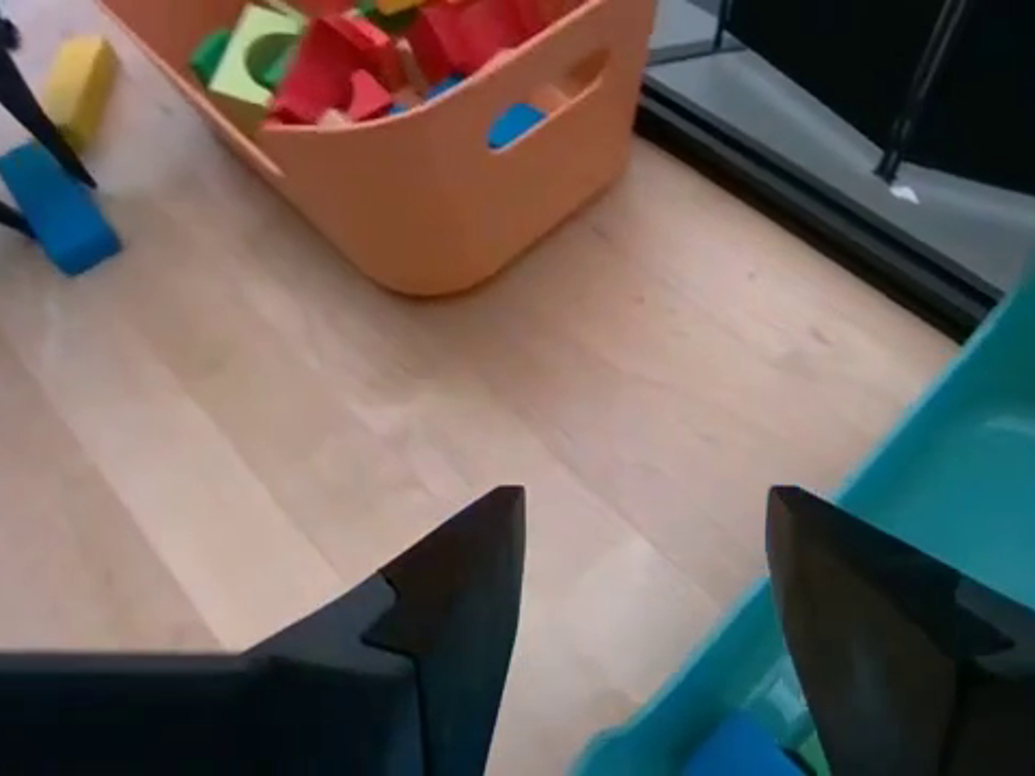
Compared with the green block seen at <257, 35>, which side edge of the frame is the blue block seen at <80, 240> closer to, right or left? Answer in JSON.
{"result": "left"}
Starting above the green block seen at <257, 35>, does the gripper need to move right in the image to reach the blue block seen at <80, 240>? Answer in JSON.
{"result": "no"}
